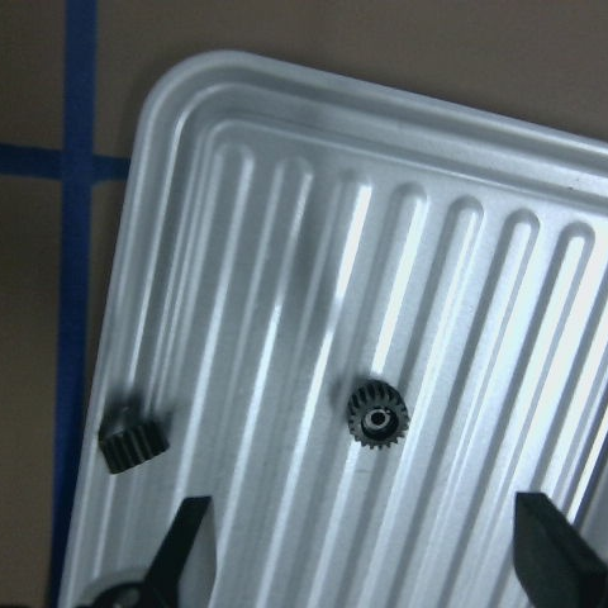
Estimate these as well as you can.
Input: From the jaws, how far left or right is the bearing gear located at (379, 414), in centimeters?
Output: Right by 1.0 centimeters
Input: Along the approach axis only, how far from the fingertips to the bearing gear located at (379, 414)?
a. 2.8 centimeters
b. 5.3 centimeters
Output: b.
